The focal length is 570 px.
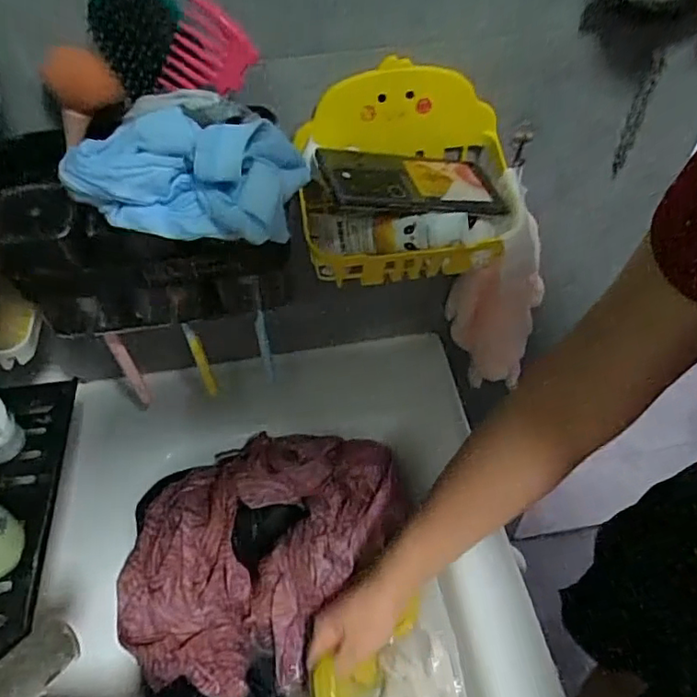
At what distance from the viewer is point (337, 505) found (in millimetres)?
623

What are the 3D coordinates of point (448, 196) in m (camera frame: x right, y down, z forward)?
(0.086, -0.132, 0.493)

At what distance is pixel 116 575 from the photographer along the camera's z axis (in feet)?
1.912

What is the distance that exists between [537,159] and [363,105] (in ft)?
0.624

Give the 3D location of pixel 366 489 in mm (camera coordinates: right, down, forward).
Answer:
(20, 158, 635)

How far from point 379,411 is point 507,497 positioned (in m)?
0.246

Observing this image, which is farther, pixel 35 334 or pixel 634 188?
pixel 634 188

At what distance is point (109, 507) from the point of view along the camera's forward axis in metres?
0.616

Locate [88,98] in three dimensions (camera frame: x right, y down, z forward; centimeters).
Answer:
(-20.1, -19.3, 43.9)

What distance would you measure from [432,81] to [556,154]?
159 mm

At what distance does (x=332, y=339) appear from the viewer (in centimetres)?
75.5

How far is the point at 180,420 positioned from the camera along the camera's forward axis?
66.7 centimetres

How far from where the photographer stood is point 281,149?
399 millimetres

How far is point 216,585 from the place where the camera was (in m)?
0.548

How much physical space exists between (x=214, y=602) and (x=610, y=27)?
625 millimetres

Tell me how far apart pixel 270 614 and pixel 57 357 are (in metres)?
0.391

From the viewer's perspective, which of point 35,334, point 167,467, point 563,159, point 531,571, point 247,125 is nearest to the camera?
point 247,125

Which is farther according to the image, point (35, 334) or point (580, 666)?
point (580, 666)

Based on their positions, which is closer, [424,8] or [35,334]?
[424,8]

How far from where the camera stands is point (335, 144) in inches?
20.13

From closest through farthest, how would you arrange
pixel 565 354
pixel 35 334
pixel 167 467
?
1. pixel 565 354
2. pixel 35 334
3. pixel 167 467

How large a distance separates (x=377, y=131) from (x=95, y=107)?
237 mm

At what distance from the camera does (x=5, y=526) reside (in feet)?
1.333
